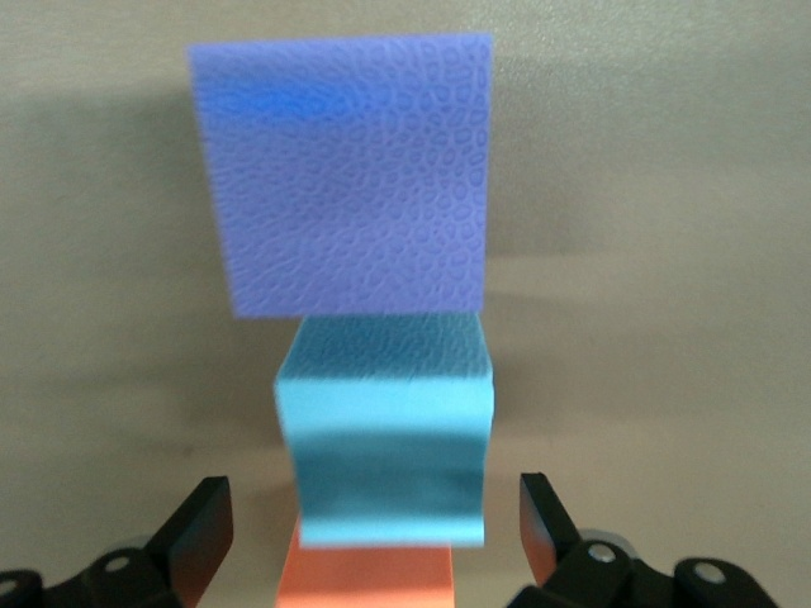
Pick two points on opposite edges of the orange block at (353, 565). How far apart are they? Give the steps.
Physical size ≈ 6.3 cm
Opposite edges: (284, 565), (451, 565)
Size in pixels = 451 - 284 = 167 px
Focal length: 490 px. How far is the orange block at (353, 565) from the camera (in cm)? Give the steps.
Distance from the camera = focal length * physical size / size in pixels = 490 * 6.3 / 167 = 18.5 cm
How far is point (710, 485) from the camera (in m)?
0.22
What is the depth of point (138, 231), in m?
0.18
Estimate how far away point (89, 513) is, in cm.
23.7
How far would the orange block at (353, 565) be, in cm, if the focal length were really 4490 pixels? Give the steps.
Distance from the camera = focal length * physical size / size in pixels = 4490 * 6.3 / 167 = 169.4 cm
